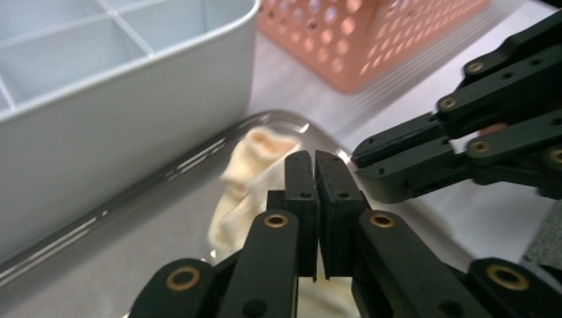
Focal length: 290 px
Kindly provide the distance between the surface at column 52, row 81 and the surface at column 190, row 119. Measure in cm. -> 9 centimetres
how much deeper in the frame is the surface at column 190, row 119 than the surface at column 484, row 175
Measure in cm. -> 5 centimetres
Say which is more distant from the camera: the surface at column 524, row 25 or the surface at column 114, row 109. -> the surface at column 524, row 25
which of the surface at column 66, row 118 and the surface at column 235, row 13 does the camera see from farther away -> the surface at column 235, row 13
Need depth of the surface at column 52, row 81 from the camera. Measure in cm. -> 16 centimetres
